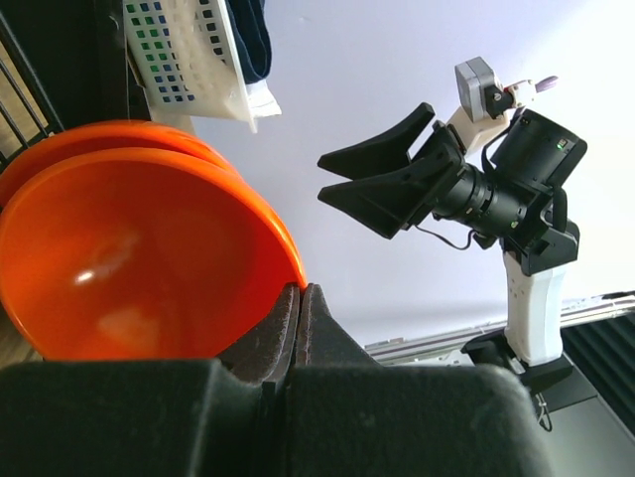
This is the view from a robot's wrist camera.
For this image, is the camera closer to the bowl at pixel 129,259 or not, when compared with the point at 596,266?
yes
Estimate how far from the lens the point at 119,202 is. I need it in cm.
15.0
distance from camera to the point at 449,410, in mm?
31
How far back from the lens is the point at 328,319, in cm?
10.6
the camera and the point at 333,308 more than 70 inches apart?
no
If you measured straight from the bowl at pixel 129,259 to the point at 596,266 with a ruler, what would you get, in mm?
1035
